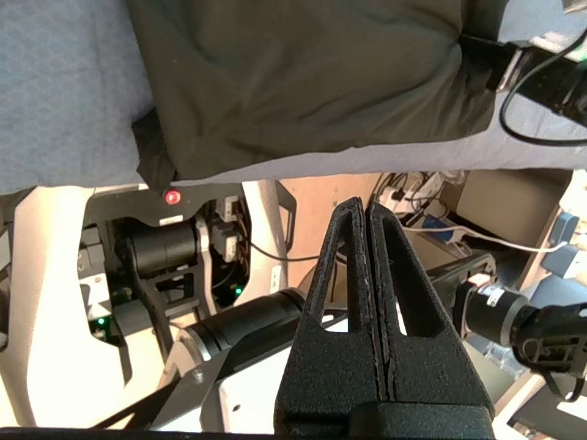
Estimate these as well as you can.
> Tell me how far it is between the point at (397, 47) and the point at (181, 132). Use meters.
0.208
> Judging by depth only, is the point at (454, 152) nearer to the viewer than the point at (181, 132)?
no
> Need depth of the point at (538, 93) from the camera. Use meters.
0.389
> When you look at this picture and think about how far things are from the camera, which would you say is nearer, the point at (397, 47) or the point at (465, 239)?
point at (397, 47)
> Can you measure the point at (59, 212) to the point at (538, 93) (meters)?
0.633
